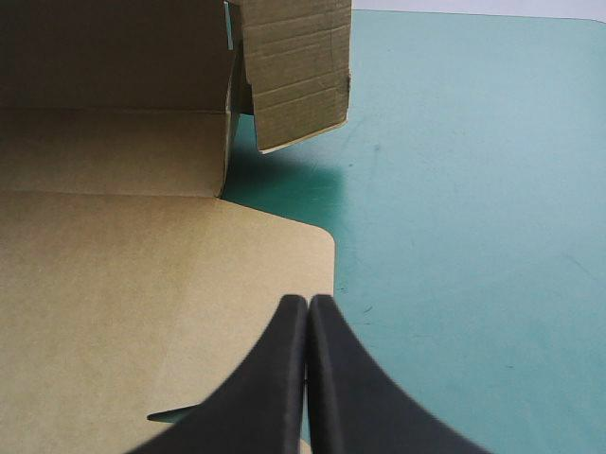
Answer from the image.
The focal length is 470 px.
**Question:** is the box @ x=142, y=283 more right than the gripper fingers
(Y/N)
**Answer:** N

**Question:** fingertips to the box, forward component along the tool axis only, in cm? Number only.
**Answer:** 17.9

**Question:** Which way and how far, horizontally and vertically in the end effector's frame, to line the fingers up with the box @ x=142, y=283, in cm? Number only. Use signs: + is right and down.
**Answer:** [-11.1, 9.1]

